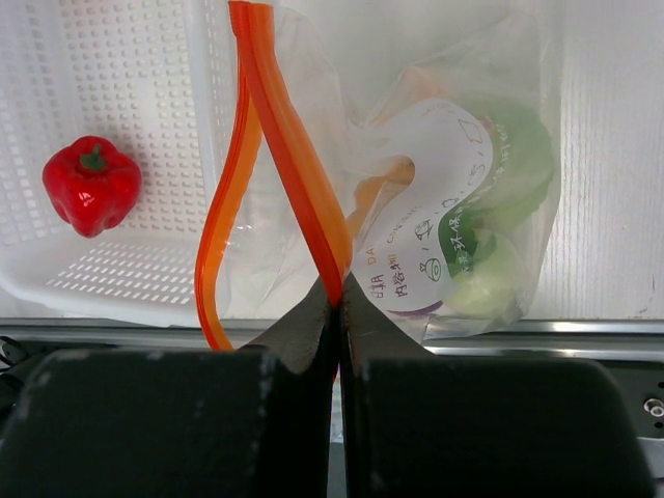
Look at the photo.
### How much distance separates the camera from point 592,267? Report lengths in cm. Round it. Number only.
33

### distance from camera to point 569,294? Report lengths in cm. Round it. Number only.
34

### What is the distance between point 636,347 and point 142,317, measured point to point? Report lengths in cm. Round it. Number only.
44

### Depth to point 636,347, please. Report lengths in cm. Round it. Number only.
34

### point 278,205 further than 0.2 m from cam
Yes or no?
Yes.

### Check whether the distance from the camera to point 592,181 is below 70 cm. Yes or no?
Yes.

